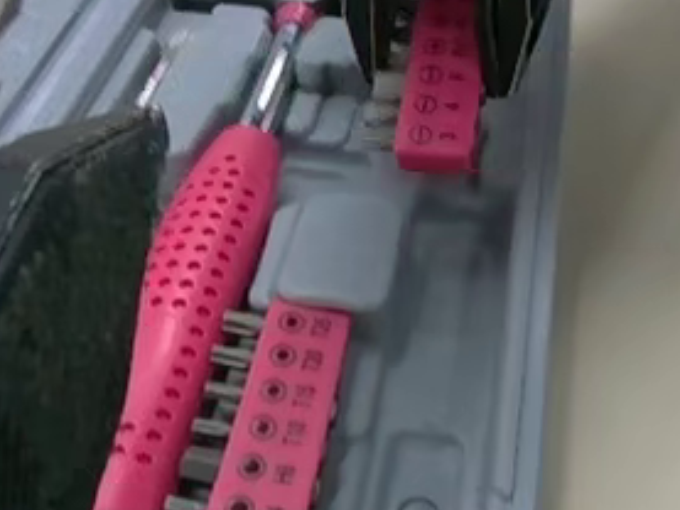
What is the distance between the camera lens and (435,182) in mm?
223

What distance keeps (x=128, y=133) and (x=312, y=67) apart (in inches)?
5.92

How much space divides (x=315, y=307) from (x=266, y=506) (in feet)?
0.14

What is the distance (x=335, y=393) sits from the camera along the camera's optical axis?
0.18m

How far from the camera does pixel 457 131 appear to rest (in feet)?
0.65

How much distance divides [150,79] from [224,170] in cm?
4.7

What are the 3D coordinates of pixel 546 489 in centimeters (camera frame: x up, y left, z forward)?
(-4.6, -4.1, 18.8)

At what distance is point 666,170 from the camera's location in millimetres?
250

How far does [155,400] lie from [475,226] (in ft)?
0.26

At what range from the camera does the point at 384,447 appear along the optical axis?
0.607 feet

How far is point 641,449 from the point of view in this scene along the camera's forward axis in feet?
0.64

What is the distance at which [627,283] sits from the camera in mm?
226

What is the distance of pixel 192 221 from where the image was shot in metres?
0.20

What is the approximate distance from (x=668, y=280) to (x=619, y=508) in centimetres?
6.4

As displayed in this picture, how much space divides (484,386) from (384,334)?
23 millimetres

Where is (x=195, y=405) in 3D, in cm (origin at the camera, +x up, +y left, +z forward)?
(-2.7, 2.6, 17.9)

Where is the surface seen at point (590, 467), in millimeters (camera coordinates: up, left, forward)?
(-43, -51, 192)

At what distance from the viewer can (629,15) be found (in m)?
0.30
